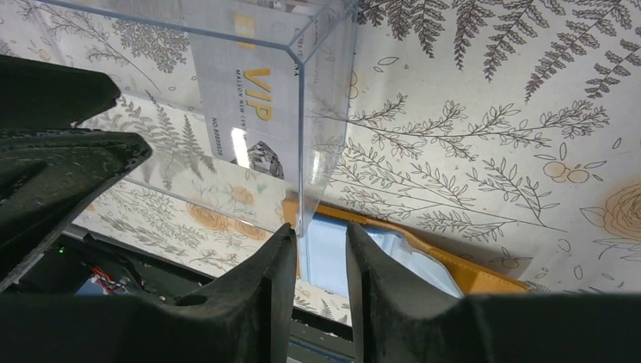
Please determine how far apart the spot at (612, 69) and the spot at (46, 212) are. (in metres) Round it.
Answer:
approximately 0.21 m
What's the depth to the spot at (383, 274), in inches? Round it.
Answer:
approximately 4 in
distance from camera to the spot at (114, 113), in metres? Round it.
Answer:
approximately 0.26 m
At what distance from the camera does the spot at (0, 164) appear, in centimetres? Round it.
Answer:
approximately 11 cm
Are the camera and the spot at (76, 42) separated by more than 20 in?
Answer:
no
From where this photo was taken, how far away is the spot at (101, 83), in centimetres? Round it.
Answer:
approximately 16 cm
